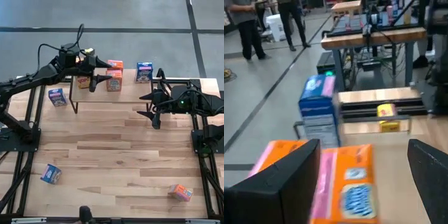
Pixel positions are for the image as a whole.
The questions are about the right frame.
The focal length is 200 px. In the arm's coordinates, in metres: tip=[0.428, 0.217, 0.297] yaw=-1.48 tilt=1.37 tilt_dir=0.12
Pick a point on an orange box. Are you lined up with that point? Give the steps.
Orange box: pixel (347, 186)
Where the gripper would land if lowered straight down: (373, 187)
Gap right in the image ≈ -0.017 m
Gap up in the image ≈ 0.003 m
Image right, in the arm's axes = (cos(yaw), sin(yaw)) = (cos(-1.48), sin(-1.48)) = (0.091, -0.996)
Image up, in the arm's axes = (-sin(yaw), cos(yaw)) = (0.996, 0.091)
Move = gap right · image right + gap up · image up = -0.017 · (0.091, -0.996) + 0.003 · (0.996, 0.091) = (0.001, 0.017) m
Goal = tip + move = (0.428, 0.217) + (0.001, 0.017) = (0.429, 0.234) m
Length of the move = √(0.001² + 0.017²) = 0.017 m
Lined up (within 0.02 m)? 0.017 < 0.02, so yes
